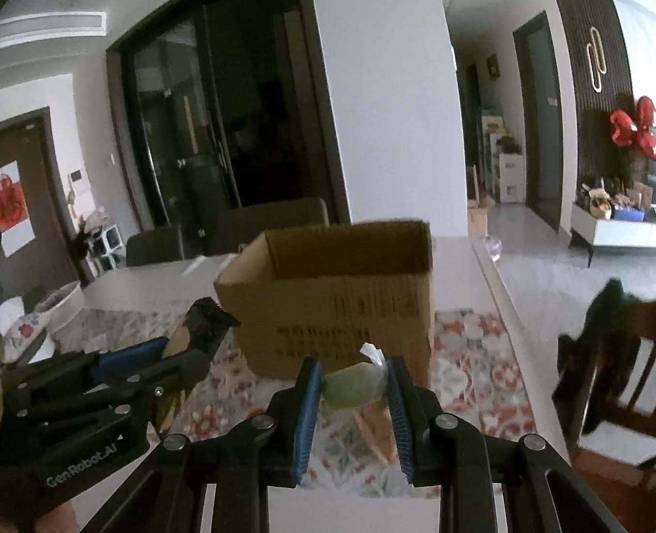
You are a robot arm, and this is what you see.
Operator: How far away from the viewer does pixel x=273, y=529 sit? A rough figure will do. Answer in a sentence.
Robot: From the viewpoint of this photo, pixel x=273, y=529 is 19 cm away.
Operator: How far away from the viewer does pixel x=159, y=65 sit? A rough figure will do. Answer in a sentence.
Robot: From the viewpoint of this photo, pixel x=159, y=65 is 141 cm away.
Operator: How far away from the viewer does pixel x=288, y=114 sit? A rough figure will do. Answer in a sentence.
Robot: From the viewpoint of this photo, pixel x=288, y=114 is 150 cm away.
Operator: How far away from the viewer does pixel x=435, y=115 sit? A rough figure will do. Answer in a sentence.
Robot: From the viewpoint of this photo, pixel x=435, y=115 is 117 cm away.
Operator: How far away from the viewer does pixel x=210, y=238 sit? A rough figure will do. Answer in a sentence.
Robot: From the viewpoint of this photo, pixel x=210, y=238 is 193 cm away.
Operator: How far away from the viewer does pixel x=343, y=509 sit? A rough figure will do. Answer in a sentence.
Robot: From the viewpoint of this photo, pixel x=343, y=509 is 20 cm away.
